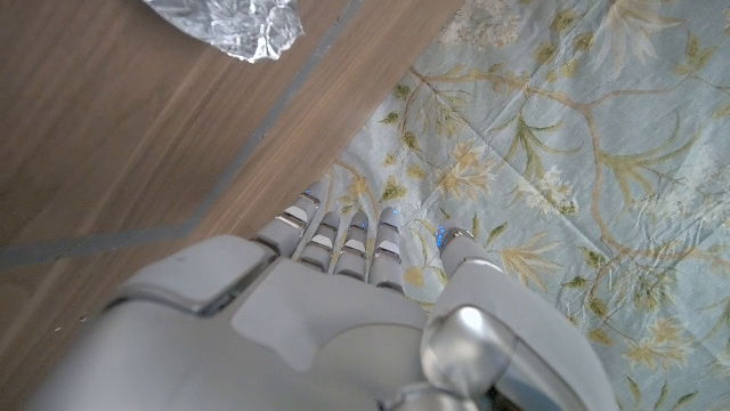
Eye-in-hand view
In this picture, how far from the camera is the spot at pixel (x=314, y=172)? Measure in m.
0.431 metres or so.
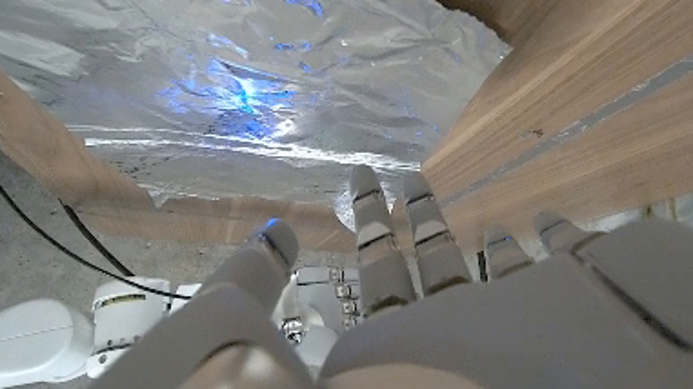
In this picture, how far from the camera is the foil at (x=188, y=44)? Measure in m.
0.244 metres or so.
